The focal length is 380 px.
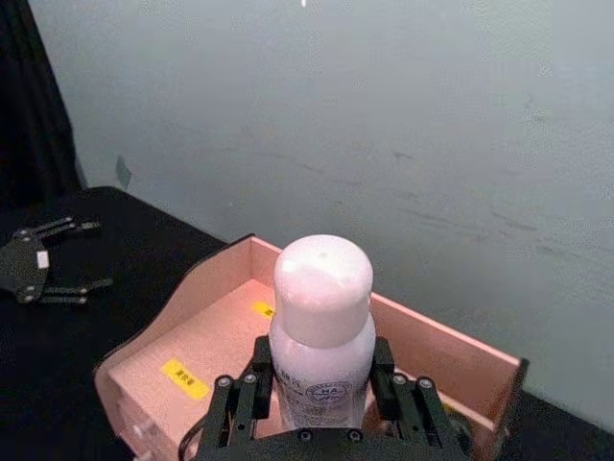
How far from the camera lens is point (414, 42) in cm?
34.4

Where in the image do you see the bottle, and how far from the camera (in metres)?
(320, 317), 0.115 metres

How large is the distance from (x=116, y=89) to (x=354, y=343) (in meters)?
0.735

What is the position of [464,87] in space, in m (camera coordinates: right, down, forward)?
(0.142, -0.127, 0.333)

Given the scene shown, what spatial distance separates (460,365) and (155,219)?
0.603m

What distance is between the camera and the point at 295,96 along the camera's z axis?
0.450m

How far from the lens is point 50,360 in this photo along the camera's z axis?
1.389 ft

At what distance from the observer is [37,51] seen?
0.801 m

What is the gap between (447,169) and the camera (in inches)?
14.63

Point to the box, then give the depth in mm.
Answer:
(206,337), 350 mm

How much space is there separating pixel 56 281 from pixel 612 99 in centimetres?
66.9

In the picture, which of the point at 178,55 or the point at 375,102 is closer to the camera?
the point at 375,102

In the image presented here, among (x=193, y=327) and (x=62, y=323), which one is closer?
(x=193, y=327)

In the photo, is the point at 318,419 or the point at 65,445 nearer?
the point at 318,419

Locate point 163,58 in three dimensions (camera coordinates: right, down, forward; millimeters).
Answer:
(-216, -264, 574)

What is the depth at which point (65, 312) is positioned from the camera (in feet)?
1.607

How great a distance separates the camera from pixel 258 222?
1.921 ft

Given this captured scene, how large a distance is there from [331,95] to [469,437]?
344mm

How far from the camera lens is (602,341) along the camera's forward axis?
0.343m
